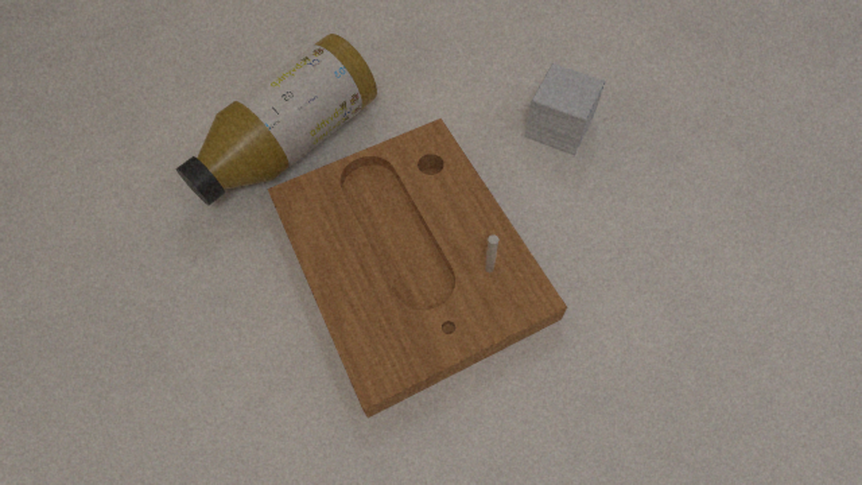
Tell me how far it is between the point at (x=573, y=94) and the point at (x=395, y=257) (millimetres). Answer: 160 mm
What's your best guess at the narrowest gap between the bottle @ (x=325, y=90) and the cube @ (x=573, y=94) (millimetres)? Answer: 107 mm
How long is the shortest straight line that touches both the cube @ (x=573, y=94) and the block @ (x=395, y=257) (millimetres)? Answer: 52 mm
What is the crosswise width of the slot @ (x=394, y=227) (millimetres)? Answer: 37 mm
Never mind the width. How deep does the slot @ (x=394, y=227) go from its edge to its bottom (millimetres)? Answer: 10 mm
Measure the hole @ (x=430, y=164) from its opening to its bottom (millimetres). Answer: 16 mm
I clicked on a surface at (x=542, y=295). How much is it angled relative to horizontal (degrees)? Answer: 0°
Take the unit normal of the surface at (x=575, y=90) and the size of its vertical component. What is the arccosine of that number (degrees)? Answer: 0°
